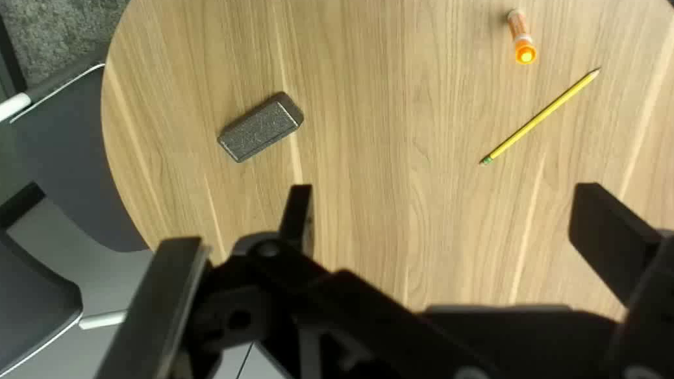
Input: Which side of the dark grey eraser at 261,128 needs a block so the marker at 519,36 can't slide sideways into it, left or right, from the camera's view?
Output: right
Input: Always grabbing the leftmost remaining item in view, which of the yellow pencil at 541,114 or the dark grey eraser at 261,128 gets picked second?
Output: the yellow pencil
